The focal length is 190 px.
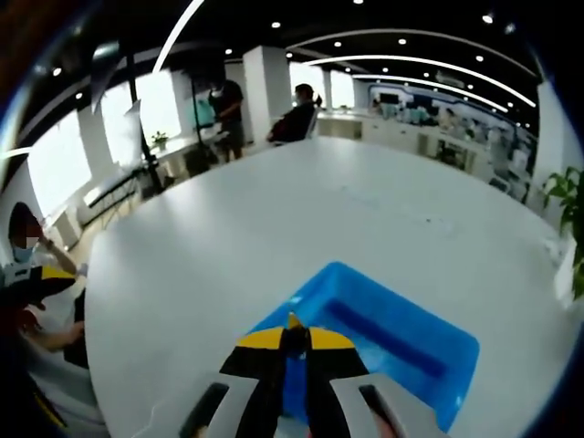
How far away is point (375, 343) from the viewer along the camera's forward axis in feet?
0.511

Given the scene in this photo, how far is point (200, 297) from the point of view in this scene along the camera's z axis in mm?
217

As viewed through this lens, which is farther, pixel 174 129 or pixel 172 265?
pixel 174 129

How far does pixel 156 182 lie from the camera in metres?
0.643

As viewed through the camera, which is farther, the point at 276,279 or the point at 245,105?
the point at 245,105

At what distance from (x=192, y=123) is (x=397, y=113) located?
15.107 feet

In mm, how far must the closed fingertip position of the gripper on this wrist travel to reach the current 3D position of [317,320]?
67

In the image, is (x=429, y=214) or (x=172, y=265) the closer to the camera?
(x=172, y=265)

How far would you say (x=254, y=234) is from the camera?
31.5 centimetres

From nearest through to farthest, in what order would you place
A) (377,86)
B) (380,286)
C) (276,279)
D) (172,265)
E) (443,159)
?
1. (380,286)
2. (276,279)
3. (172,265)
4. (443,159)
5. (377,86)

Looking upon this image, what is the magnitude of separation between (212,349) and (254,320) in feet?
0.192

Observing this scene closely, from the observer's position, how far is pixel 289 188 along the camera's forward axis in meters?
0.447

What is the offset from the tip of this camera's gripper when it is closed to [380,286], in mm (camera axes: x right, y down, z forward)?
(71, -13, 29)

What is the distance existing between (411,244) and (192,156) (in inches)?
99.25

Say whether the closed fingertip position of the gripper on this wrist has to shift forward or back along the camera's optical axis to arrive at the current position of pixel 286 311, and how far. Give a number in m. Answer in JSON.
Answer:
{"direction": "forward", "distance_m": 0.026}

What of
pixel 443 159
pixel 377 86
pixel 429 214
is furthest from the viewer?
pixel 377 86

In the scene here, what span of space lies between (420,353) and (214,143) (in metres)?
2.220

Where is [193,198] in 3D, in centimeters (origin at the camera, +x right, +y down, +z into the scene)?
(-26.8, -8.9, 46.0)

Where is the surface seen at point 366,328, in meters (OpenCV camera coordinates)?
(0.072, 0.098, 0.169)

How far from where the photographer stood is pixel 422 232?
0.288m

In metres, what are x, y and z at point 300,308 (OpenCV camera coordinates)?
(0.005, 0.068, 0.162)

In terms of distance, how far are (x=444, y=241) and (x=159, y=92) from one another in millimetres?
4422

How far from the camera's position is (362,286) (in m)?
0.168

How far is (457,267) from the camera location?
0.215 metres

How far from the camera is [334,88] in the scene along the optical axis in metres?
4.165

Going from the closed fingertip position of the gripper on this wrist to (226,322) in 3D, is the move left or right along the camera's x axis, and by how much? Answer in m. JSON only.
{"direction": "left", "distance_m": 0.080}

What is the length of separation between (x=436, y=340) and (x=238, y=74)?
15.194 ft
